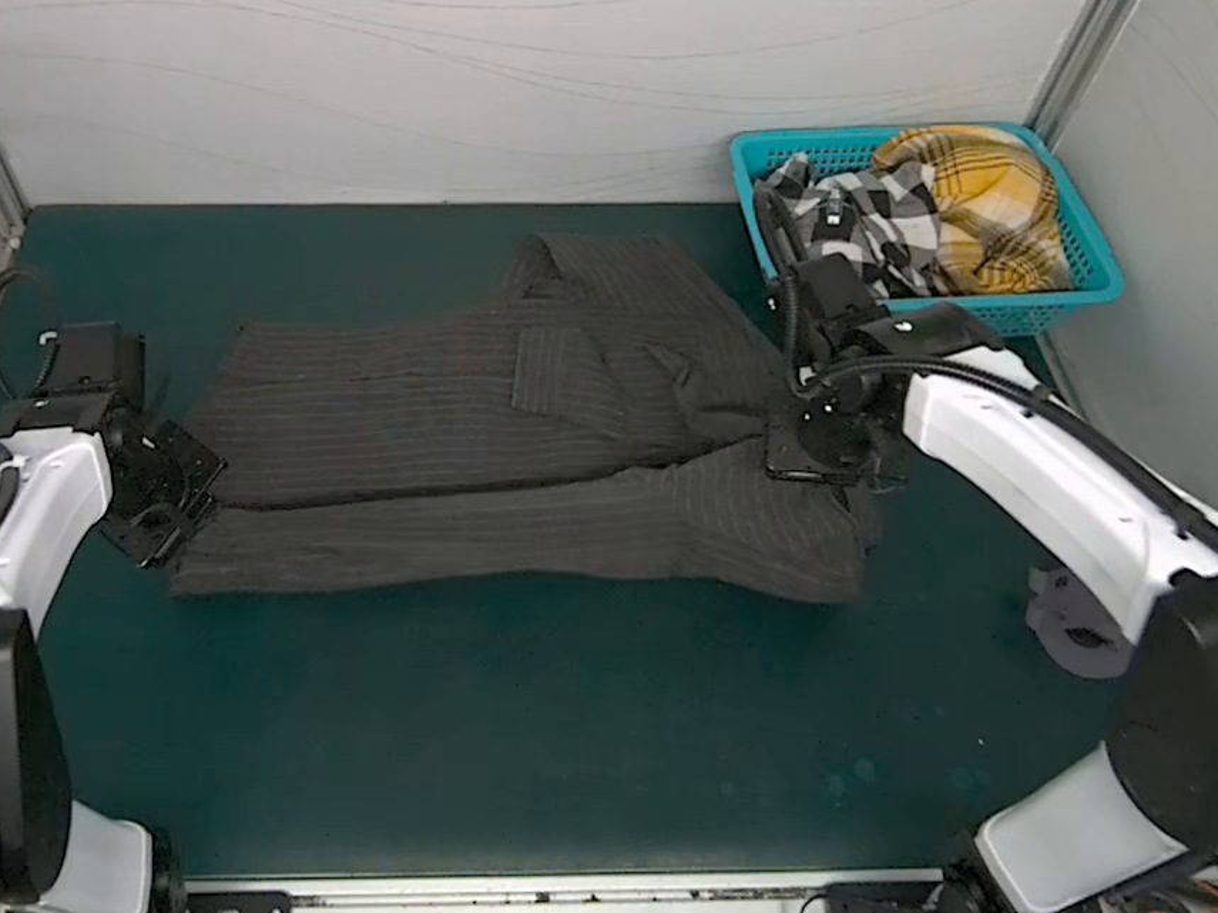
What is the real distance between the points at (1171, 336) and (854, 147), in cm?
36.9
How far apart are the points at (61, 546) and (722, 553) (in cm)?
54.7
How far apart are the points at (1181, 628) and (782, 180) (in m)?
0.757
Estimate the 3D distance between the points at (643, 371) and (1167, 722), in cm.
64.3
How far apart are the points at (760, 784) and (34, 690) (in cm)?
59.9
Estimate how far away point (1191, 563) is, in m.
0.473
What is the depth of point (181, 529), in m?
0.805
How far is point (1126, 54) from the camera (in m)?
1.080
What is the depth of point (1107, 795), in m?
0.539
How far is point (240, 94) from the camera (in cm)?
114.6
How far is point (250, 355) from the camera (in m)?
1.092
